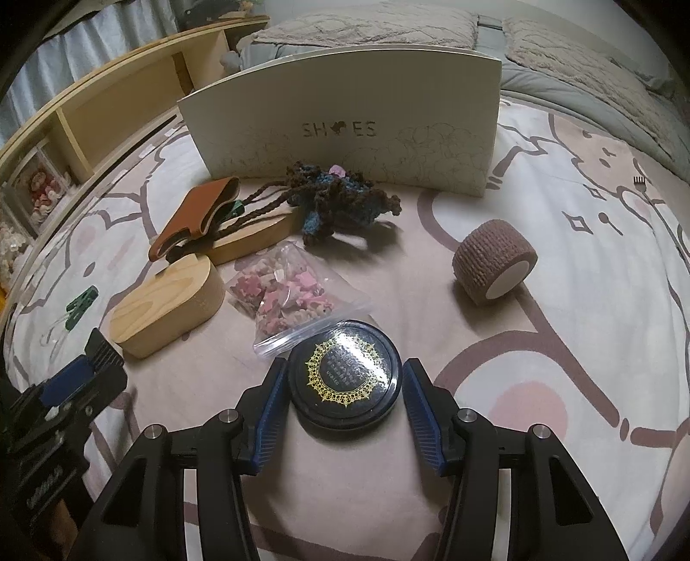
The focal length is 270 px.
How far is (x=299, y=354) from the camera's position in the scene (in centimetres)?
10.5

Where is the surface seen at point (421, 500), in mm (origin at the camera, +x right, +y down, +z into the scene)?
(29, 81, 79)

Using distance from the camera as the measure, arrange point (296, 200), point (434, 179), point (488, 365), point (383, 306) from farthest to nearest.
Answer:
point (434, 179)
point (296, 200)
point (383, 306)
point (488, 365)

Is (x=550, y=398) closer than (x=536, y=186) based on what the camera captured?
Yes

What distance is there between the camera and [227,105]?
178mm

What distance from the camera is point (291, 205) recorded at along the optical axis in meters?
0.173

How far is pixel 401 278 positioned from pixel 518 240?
0.066 m

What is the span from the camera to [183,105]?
182mm

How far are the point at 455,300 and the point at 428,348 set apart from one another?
0.032 metres

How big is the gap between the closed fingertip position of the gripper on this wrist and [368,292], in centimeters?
4.1

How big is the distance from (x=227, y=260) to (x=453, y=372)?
154 millimetres

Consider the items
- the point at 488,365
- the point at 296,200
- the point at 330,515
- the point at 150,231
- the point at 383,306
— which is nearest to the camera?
the point at 330,515

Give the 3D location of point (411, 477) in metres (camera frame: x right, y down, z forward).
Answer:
(0.025, 0.072, 0.086)

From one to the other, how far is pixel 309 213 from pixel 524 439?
16.3 cm

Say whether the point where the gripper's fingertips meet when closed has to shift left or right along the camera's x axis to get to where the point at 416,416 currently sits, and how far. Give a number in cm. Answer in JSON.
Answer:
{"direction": "right", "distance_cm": 2.4}

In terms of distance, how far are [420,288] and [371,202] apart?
52 millimetres

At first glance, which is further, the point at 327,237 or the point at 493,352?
the point at 327,237

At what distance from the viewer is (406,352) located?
119 mm

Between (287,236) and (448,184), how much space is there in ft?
0.428

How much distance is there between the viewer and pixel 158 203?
0.247 metres

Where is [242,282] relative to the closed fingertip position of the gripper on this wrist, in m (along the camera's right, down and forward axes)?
(-0.058, -0.044, 0.007)

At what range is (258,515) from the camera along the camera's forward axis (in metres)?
0.081

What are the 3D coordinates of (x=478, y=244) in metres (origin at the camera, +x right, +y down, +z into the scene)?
(0.060, -0.024, 0.111)

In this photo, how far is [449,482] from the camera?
0.082m

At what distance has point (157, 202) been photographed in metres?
0.251

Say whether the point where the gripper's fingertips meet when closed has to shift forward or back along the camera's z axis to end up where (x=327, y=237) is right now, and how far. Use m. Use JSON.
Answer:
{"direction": "forward", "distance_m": 0.038}
